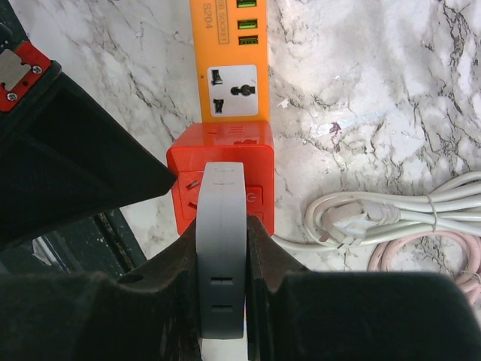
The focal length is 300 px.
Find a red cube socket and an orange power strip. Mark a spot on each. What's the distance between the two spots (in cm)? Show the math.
Red cube socket: at (246, 142), depth: about 15.8 cm
Orange power strip: at (229, 29), depth: about 18.7 cm
Offset across the image: about 7.7 cm
Depth offset = 18.7 - 15.8 = 2.9 cm
Total distance = sqrt(offset across the image^2 + depth offset^2) = sqrt(7.7^2 + 2.9^2) = 8.2 cm
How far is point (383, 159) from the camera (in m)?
0.245
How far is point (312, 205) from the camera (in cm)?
25.2
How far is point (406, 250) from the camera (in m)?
0.275
